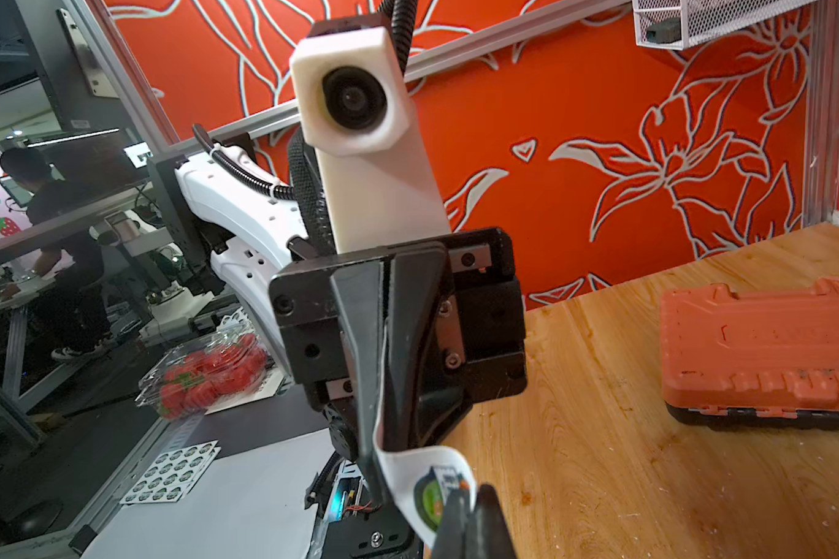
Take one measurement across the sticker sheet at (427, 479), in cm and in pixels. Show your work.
Actual size: about 2.0 cm
Edges: (394, 504), (462, 455)
Size in the image = sqrt((462 - 394)^2 + (504 - 455)^2) = 84 px
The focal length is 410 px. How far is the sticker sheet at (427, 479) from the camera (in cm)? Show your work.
Depth = focal length * actual size / size in the image = 410 * 2.0 / 84 = 9.8 cm
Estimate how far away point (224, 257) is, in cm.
43.6
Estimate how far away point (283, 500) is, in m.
0.55
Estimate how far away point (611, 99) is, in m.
0.68
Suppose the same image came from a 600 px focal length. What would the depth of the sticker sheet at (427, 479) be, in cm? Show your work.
Depth = focal length * actual size / size in the image = 600 * 2.0 / 84 = 14.3 cm
